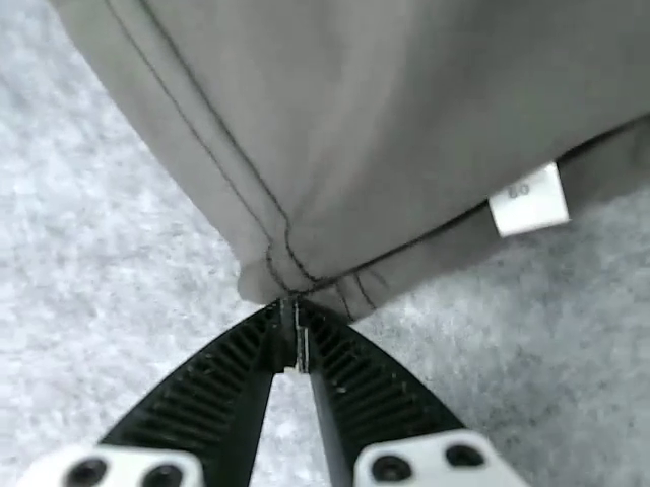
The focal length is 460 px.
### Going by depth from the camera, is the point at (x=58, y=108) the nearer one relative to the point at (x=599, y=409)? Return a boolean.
True

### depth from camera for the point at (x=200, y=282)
13.0 cm.

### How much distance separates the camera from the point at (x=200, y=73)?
10.7 cm.

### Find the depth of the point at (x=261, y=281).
12.6 cm.

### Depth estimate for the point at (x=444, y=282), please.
12.8 cm.

